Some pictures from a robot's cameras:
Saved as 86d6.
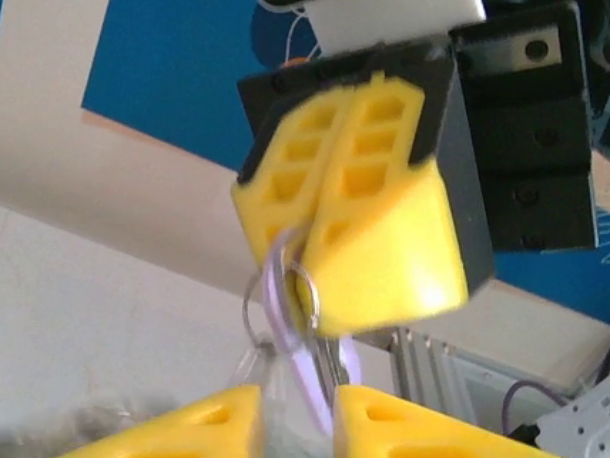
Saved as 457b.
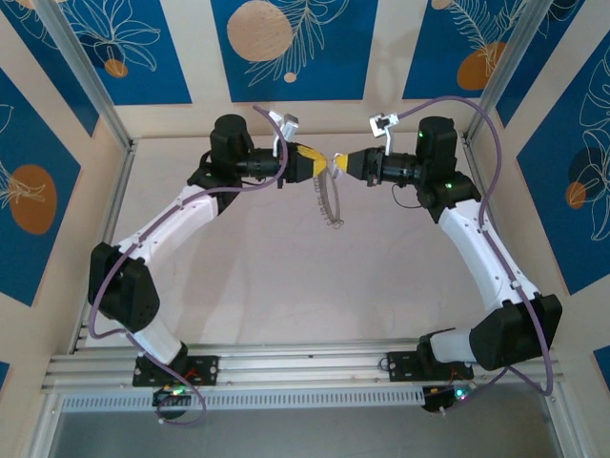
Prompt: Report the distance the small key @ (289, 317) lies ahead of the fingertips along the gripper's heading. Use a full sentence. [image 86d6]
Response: The gripper's remaining advance to be level with the small key @ (289, 317) is 19 mm.

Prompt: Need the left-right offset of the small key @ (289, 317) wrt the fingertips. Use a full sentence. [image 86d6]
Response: Measured left/right from the fingertips, the small key @ (289, 317) sits 2 mm to the left.

